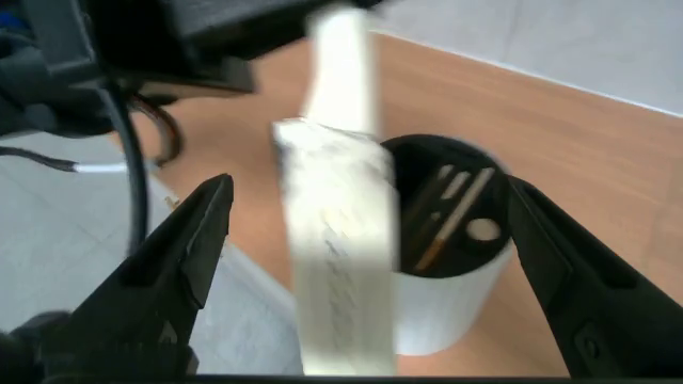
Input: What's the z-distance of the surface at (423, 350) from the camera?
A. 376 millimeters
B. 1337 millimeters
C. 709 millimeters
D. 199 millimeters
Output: A
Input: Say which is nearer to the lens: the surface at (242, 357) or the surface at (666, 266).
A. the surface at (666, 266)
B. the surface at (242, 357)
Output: A
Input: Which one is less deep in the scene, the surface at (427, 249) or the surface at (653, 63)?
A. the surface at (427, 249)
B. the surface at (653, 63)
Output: A
